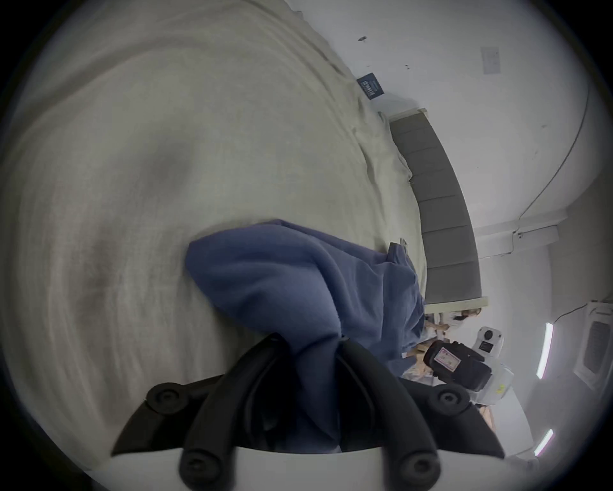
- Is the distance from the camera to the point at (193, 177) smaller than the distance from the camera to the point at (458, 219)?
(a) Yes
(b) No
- a
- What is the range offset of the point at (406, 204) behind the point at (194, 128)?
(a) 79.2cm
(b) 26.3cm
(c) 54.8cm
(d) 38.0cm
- c
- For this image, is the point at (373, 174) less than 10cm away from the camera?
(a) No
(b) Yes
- a
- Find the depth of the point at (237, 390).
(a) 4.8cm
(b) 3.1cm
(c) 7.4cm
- a
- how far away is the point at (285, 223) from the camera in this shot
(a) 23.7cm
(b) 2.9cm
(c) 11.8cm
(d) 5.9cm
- c
